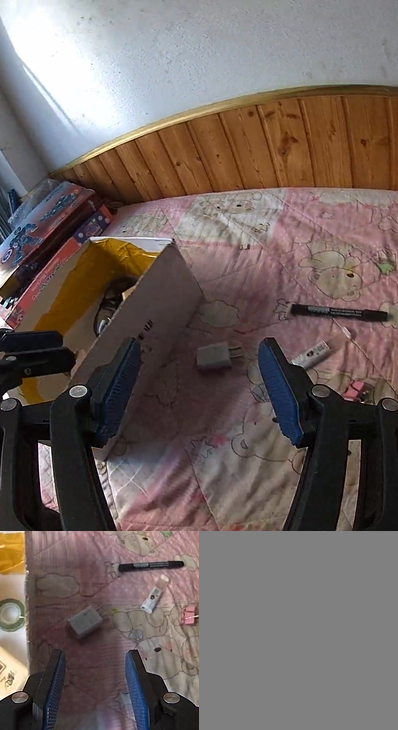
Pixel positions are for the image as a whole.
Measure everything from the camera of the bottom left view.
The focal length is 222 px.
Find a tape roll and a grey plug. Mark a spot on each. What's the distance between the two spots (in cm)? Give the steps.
Tape roll: pixel (11, 614), depth ≈ 29.7 cm
Grey plug: pixel (85, 623), depth ≈ 29.7 cm
Gap in the image plane ≈ 10.5 cm
Depth gap = 29.7 − 29.7 = 0.0 cm
Straight-line distance = √(gap in the image plane² + depth gap²) = √(10.5² + 0.0²) = 10.5 cm
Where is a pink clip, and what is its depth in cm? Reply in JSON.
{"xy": [190, 615], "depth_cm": 34.6}
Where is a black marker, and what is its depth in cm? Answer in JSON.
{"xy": [150, 565], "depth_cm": 37.8}
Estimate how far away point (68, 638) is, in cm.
30.3
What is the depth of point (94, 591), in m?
0.347
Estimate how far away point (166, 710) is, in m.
0.072
